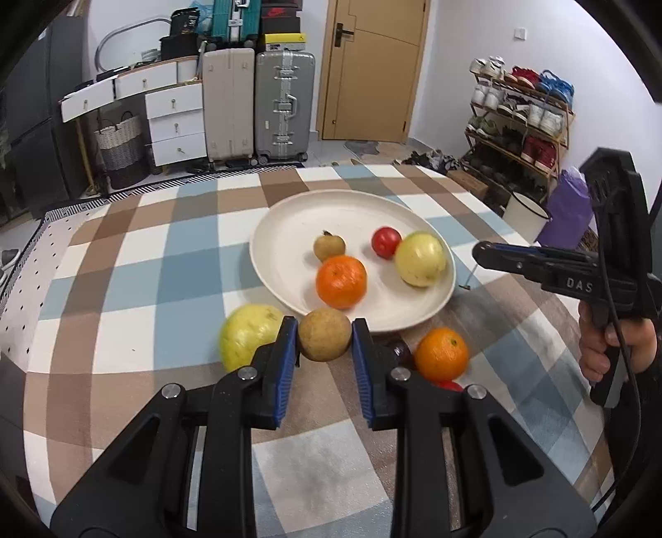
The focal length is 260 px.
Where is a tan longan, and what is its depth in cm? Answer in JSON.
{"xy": [325, 334], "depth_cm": 10.4}
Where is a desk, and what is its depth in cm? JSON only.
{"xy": [137, 265], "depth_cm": 21.9}
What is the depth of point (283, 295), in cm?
20.3
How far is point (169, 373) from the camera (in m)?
0.148
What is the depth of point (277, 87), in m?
1.197
